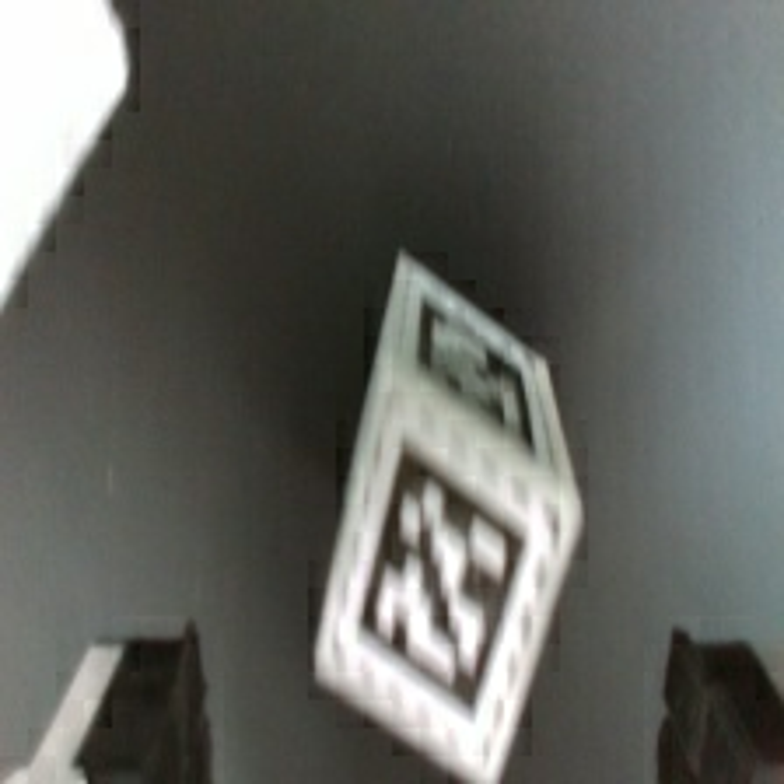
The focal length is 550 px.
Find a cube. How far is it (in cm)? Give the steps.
Pixel: (460, 523)
Endpoints: (347, 496), (572, 548)
Apparent span = sqrt((572 - 347)**2 + (548 - 496)**2) = 231 px
True span ~ 3.3 cm
Distance from the camera = focal length * true span / apparent span = 550 * 3.3 / 231 = 7.9 cm
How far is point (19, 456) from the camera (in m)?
0.12
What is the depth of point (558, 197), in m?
0.10
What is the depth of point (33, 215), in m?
0.11
